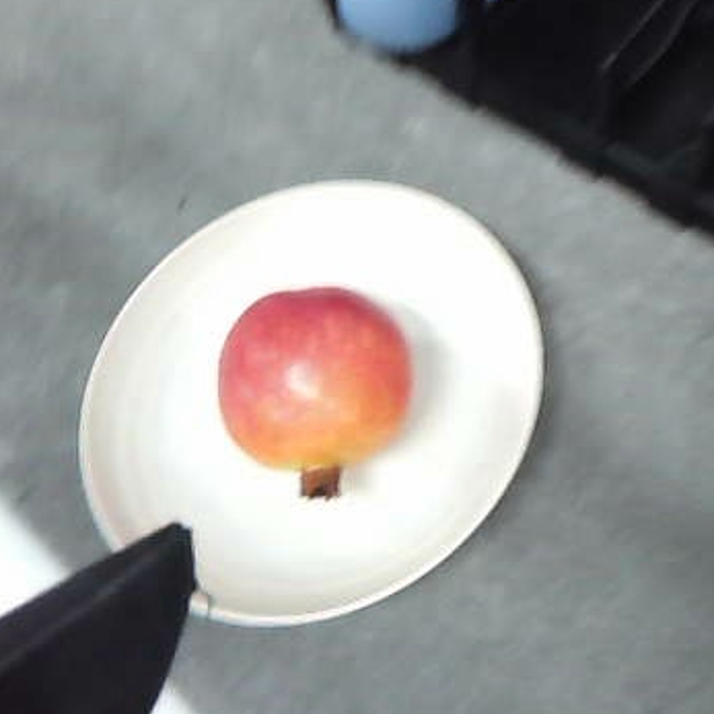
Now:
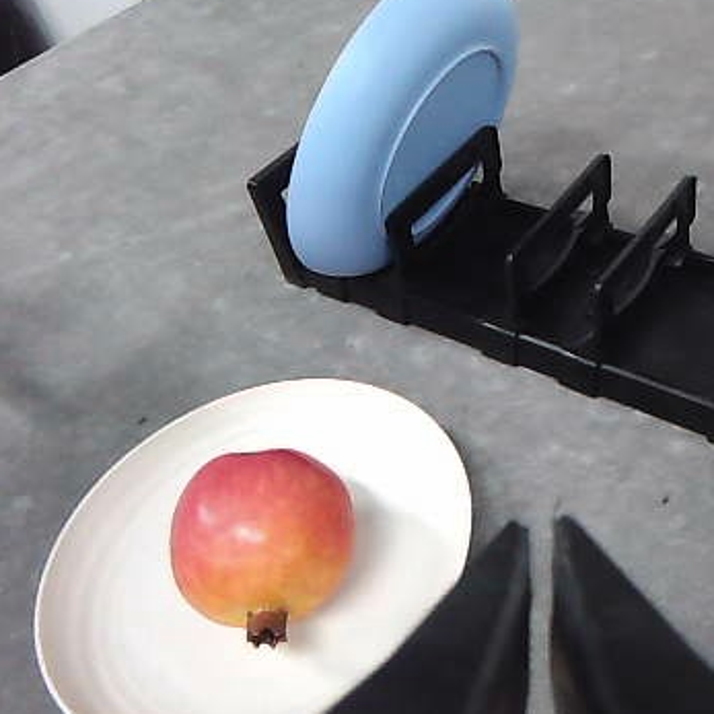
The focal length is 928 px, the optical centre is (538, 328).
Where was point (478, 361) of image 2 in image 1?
[556, 166]
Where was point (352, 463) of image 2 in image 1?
[406, 288]
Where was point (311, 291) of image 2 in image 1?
[366, 50]
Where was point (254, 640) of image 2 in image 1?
[308, 495]
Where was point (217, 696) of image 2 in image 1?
[273, 533]
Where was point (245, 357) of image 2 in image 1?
[290, 132]
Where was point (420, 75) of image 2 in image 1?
out of view
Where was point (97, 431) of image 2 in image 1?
[134, 210]
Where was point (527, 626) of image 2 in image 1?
on the gripper
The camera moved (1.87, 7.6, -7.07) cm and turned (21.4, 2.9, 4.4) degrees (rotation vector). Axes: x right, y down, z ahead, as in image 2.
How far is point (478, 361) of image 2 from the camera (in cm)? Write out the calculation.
Same point in image 1: (556, 166)
Lens distortion: small
With the camera's turn undone = (556, 166) rotated by (-21.4, -2.9, -4.4) degrees = (509, 517)
Shift in y = 517 - 361 = 156 px
Pixels from centre = 517 - 328 = 189 px
Depth = (focal length · move down - pixels from centre · move ahead) / shift = (928 · 7.6 - 189 · (-7.07)) / 156 = (7052.8 - (-1336.23)) / 156 = 8389.03 / 156 = 53.8 cm
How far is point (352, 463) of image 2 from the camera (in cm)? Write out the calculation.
Same point in image 1: (406, 288)
Lens distortion: small
With the camera's turn undone = (406, 288) rotated by (-21.4, -2.9, -4.4) degrees = (359, 661)
Shift in y = 661 - 463 = 198 px
Pixels from centre = 661 - 328 = 333 px
Depth = (focal length · move down - pixels from centre · move ahead) / shift = (928 · 7.6 - 333 · (-7.07)) / 198 = (7052.8 - (-2354.31)) / 198 = 9407.11 / 198 = 47.5 cm
